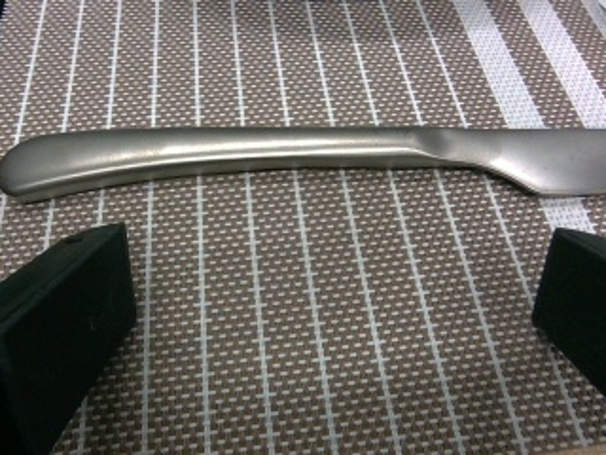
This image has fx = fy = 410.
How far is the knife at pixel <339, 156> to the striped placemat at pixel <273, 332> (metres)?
~0.048 metres
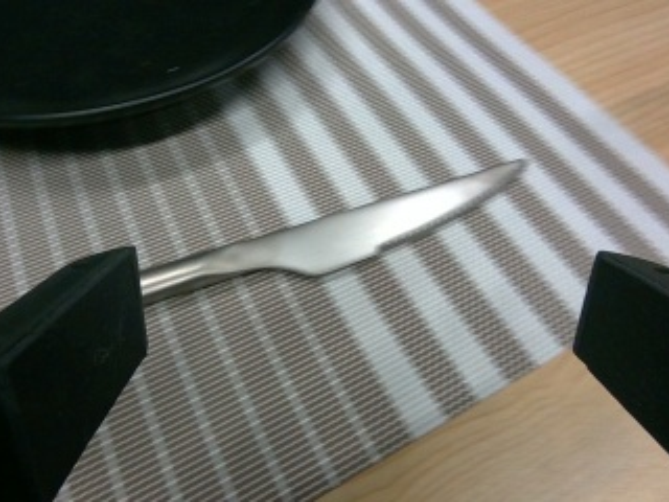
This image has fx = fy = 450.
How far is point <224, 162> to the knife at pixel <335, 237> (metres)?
~0.055 metres
